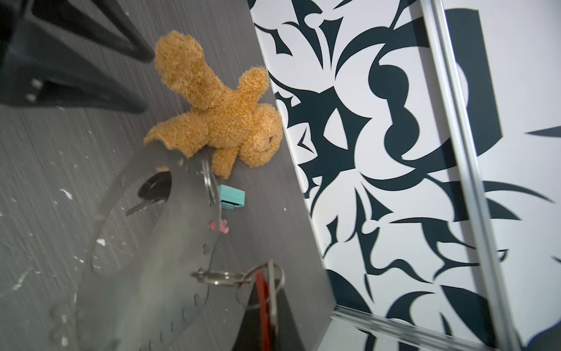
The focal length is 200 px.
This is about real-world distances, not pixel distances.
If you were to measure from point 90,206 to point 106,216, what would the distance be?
2.4 cm

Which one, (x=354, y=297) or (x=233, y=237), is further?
(x=354, y=297)

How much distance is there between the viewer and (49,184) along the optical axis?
259 mm

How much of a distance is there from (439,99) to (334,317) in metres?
0.721

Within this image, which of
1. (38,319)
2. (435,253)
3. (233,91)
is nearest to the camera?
(38,319)

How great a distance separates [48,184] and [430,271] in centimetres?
81.0

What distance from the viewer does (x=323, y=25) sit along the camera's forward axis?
538 mm

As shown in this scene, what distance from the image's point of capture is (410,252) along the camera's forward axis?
21.64 inches

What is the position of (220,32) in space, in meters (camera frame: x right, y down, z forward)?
(-0.126, -0.355, 0.516)

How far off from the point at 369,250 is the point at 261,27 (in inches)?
29.95

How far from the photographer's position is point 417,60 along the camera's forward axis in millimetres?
439

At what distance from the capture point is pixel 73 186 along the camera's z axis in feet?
0.901

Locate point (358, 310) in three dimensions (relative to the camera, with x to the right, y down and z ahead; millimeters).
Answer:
(324, 443, 699)

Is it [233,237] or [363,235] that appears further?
[363,235]

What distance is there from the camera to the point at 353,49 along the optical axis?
0.510 m

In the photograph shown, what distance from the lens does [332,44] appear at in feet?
1.760

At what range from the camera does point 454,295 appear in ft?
1.670

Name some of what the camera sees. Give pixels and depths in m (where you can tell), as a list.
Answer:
- red tag (263, 303): 0.074 m
- keyring (218, 278)
